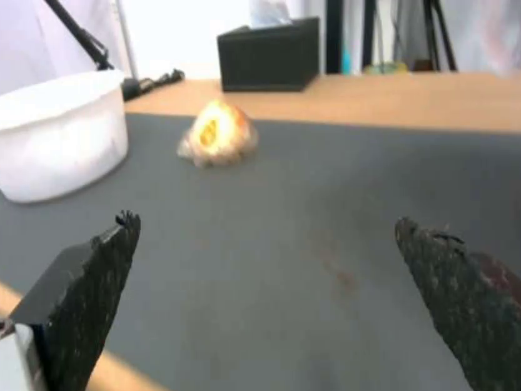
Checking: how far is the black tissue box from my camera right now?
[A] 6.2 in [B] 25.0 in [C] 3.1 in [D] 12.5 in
B
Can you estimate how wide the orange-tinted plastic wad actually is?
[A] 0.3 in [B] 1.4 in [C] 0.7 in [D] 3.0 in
D
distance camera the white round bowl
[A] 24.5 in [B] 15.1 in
B
